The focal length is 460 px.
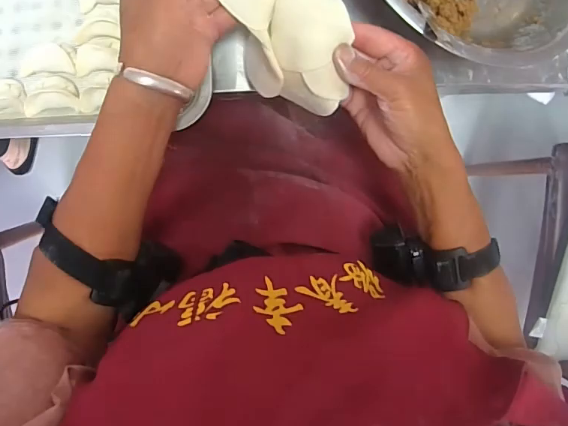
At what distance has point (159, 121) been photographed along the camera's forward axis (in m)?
0.299

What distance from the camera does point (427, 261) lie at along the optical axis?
1.214 ft

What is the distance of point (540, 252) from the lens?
0.707 meters

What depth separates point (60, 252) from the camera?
0.289 m

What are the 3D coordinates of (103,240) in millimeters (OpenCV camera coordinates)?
(-120, 21, 295)

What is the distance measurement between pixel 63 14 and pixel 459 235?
1.372 ft

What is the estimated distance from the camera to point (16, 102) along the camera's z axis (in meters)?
0.376

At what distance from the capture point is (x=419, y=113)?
0.328 metres

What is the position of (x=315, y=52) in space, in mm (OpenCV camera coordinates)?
(26, -117, 327)

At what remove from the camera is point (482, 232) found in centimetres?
35.1

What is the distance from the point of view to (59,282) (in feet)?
0.947

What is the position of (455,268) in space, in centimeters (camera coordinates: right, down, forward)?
(13.6, 4.7, 34.8)

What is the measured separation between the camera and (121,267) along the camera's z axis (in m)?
0.313
